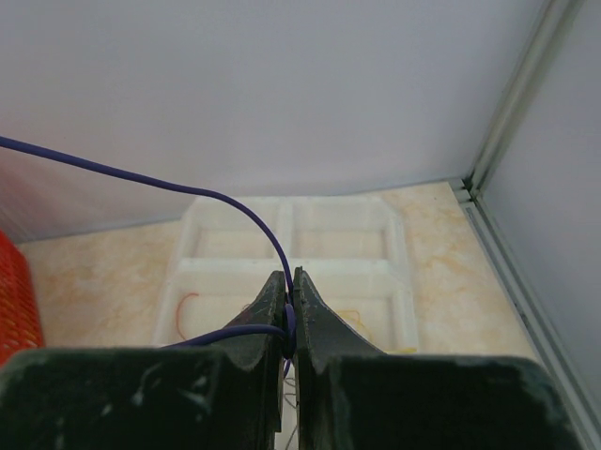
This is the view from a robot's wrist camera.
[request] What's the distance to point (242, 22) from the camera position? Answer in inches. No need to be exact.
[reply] 17 in
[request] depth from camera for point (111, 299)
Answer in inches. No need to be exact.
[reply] 22 in
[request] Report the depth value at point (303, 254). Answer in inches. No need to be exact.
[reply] 23 in
